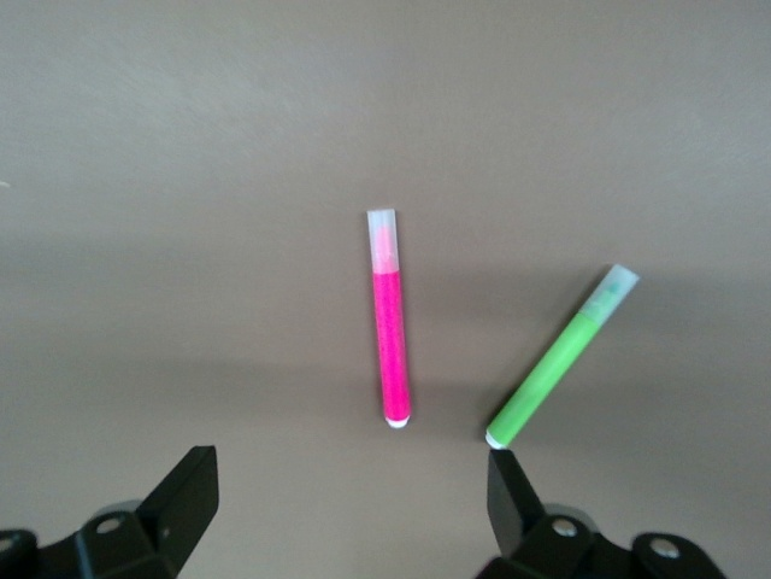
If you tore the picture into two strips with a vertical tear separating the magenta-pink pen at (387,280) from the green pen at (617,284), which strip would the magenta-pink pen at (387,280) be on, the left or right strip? left
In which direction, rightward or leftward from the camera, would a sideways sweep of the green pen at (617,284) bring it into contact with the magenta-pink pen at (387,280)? leftward
